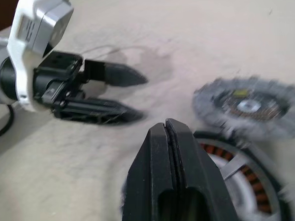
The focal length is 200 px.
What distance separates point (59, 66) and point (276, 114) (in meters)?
0.190

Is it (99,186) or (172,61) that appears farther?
(172,61)

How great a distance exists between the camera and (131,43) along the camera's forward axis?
1.038ft

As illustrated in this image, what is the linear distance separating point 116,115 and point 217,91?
0.095 metres

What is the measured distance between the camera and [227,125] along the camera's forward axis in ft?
0.477

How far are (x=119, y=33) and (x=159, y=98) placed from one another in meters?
0.198

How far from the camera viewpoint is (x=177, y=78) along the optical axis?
0.767ft

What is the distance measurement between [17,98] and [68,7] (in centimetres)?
10.6

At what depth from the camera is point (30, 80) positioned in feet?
0.567

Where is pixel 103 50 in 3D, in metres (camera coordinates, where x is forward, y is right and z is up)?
(0.326, -0.073, 0.100)

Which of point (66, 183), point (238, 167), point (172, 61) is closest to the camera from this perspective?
point (238, 167)

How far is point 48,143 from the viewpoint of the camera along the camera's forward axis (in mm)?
215

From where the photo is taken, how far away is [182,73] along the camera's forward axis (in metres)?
0.238

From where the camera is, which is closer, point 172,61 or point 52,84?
point 52,84

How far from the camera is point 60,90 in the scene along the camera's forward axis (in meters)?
0.175

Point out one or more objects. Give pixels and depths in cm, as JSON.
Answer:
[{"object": "spoked rotor", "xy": [234, 167], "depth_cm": 13.1}]

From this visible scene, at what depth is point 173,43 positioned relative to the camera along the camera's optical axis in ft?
0.944

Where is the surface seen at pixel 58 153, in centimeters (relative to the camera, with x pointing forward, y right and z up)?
(20.4, -9.4, -4.5)
